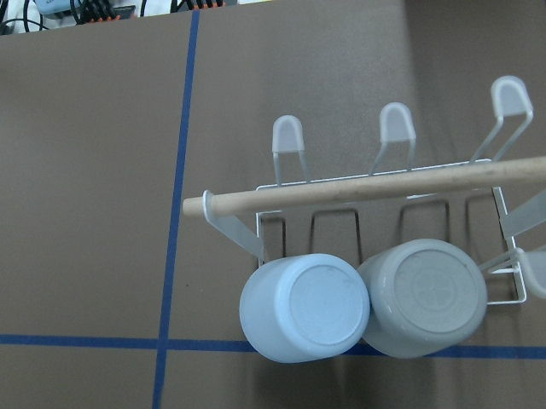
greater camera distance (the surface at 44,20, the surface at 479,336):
surface at 44,20
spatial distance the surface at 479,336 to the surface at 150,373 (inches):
12
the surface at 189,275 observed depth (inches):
16
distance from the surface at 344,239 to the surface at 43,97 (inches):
16
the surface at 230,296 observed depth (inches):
15
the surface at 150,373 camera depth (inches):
15
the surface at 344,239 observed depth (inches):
15
